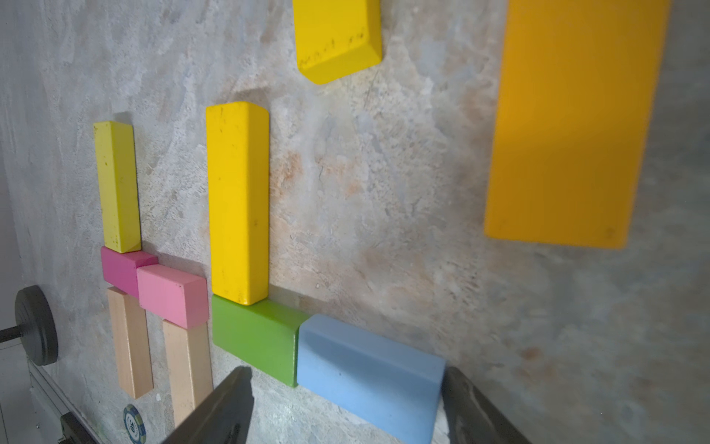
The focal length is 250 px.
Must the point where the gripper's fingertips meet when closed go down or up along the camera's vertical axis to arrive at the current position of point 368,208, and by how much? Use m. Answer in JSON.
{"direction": "up", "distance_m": 0.061}

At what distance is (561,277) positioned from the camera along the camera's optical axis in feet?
0.253

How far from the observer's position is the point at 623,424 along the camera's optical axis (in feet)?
0.242

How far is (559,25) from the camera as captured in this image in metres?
0.062

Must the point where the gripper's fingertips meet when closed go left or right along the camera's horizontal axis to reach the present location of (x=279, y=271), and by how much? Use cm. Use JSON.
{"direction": "left", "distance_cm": 3.6}

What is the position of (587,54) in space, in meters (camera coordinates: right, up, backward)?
(0.059, 0.041, -0.061)

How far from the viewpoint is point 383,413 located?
0.097 meters

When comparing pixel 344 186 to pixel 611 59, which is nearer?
pixel 611 59

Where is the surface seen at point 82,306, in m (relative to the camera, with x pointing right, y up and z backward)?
(-0.312, -0.078, -0.295)

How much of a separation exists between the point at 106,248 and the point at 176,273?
0.293ft

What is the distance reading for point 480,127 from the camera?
83mm

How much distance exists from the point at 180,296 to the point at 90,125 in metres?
0.194

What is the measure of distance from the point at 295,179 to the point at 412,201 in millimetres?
58

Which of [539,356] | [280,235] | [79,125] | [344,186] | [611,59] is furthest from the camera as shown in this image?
[79,125]

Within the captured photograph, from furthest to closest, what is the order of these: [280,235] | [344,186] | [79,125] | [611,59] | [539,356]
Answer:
[79,125], [280,235], [344,186], [539,356], [611,59]

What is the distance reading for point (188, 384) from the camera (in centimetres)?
16.9

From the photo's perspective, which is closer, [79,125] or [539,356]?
[539,356]

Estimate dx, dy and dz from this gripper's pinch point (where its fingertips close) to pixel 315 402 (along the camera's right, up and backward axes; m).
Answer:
(-0.016, -0.033, -0.039)

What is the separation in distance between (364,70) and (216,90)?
3.63 inches

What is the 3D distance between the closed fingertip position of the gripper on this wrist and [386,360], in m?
0.017

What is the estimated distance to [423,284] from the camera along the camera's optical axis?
98mm

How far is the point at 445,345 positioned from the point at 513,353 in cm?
2.2

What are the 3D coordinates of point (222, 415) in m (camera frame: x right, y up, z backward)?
(-0.036, -0.049, -0.073)

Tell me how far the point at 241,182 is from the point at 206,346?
121mm

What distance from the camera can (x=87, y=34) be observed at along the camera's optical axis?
0.678 feet

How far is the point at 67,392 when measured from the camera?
1.234 ft

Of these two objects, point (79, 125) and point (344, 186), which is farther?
point (79, 125)
